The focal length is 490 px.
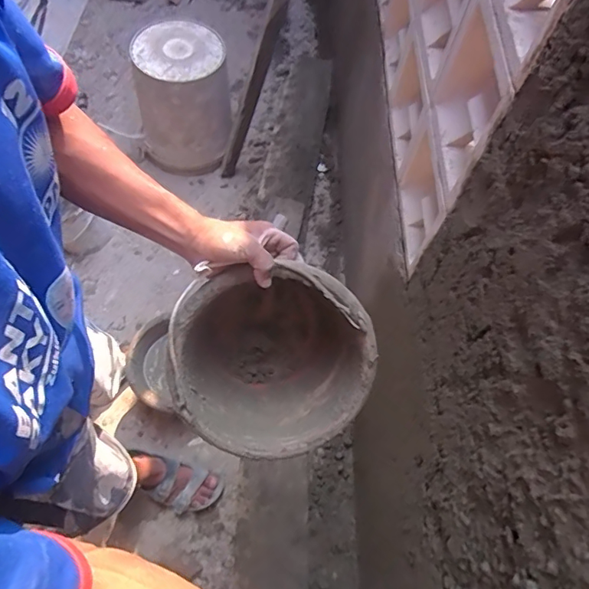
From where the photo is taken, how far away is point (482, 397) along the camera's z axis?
0.534m

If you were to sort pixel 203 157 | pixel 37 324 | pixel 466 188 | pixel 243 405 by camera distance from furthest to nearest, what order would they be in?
1. pixel 203 157
2. pixel 243 405
3. pixel 466 188
4. pixel 37 324

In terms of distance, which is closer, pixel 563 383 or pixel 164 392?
pixel 563 383

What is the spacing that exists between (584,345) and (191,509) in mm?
1061

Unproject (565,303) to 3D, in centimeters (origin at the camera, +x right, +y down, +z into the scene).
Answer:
(22.0, 0.8, 39.3)

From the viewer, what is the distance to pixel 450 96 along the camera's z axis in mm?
682

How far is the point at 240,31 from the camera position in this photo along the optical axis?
6.120 feet

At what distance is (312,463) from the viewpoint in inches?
49.33

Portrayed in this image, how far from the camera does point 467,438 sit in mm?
575

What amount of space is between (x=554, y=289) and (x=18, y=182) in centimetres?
41.2

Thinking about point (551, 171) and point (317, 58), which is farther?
point (317, 58)

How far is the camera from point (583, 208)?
1.218 feet

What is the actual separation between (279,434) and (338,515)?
69.5cm

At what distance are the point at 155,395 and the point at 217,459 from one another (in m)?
0.238

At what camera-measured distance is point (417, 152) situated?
0.807m

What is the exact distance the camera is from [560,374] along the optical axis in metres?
0.395

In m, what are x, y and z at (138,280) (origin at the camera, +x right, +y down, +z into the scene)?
(-0.460, -0.040, 1.434)

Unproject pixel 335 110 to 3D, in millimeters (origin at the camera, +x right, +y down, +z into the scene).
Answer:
(141, -628, 1664)

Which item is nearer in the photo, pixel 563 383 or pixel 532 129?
pixel 563 383

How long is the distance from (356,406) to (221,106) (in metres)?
1.145

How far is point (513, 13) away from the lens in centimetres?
49.5

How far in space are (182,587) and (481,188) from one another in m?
0.495

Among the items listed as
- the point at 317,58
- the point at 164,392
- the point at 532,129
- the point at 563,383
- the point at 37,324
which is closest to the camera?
the point at 37,324
